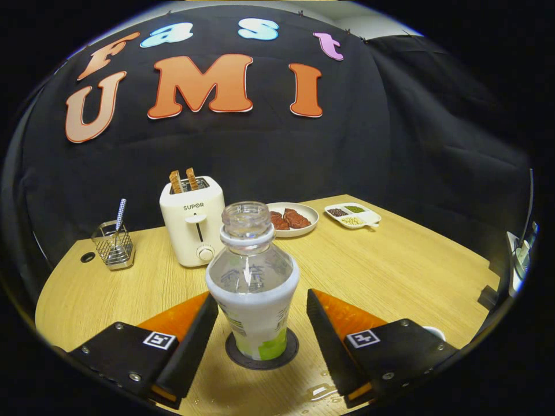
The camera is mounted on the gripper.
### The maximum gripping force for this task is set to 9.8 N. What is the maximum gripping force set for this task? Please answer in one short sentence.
The maximum gripping force is set to 9.8 N.

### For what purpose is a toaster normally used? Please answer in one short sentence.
It is normally used to brown slices of bread with heat.

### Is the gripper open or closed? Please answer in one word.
Open

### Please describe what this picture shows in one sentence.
A gripper with black and orange fingers is positioned around a clear plastic bottle on a wooden table, with a white toaster, a wire basket and dishes of food behind it, in front of a black curtain bearing colourful letters.

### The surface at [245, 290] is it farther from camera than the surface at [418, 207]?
Nope.

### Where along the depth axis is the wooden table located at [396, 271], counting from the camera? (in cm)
32.4cm.

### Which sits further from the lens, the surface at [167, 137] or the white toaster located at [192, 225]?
The surface at [167, 137].

